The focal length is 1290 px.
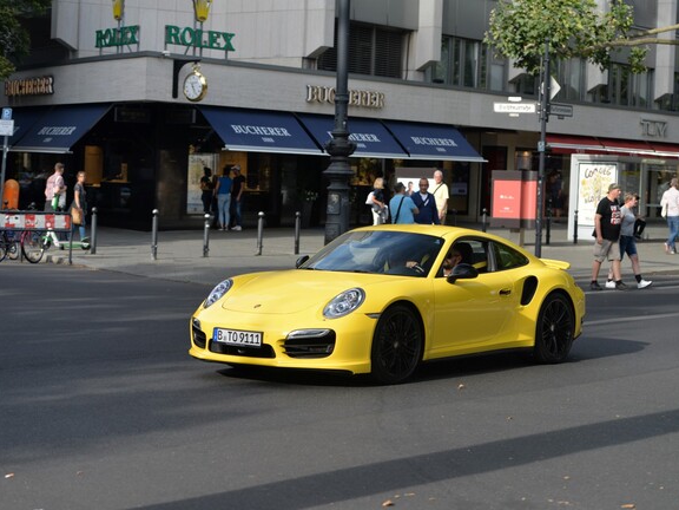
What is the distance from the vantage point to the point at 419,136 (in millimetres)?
39854

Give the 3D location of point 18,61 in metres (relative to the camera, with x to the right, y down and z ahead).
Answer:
(-9.94, -5.97, 40.12)

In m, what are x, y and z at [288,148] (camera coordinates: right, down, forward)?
(-1.37, -2.84, 34.45)

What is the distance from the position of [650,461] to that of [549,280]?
14.8 feet

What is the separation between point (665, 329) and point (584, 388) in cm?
559

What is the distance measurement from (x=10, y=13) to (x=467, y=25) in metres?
15.3

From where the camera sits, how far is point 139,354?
12.0 meters

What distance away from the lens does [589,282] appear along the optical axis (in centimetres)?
2450

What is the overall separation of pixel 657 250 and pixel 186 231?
12.8m

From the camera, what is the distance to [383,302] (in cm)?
1033

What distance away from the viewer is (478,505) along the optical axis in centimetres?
651

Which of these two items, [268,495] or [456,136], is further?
[456,136]

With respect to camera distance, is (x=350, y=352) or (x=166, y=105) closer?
(x=350, y=352)

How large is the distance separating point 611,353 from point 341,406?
191 inches

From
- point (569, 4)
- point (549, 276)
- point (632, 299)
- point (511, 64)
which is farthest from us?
point (511, 64)

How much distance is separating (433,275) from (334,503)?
4773mm

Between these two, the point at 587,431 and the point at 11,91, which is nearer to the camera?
the point at 587,431

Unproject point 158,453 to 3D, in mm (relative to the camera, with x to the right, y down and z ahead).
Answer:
(-1056, 1159, 7553)

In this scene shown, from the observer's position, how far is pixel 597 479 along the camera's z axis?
23.7 feet

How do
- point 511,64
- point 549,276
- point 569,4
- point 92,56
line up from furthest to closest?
point 511,64 > point 92,56 > point 569,4 > point 549,276

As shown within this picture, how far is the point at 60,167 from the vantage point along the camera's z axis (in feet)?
95.6

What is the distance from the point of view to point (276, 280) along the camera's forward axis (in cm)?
1095

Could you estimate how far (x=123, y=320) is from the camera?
588 inches
